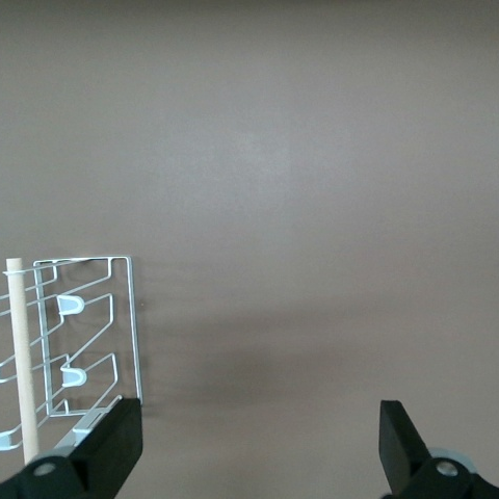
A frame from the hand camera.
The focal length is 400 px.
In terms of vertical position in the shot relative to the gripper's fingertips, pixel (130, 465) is further down.
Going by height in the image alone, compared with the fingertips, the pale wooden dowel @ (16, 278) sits higher.
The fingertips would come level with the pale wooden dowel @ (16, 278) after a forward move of 242 millimeters.
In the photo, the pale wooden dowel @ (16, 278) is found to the left of the gripper.
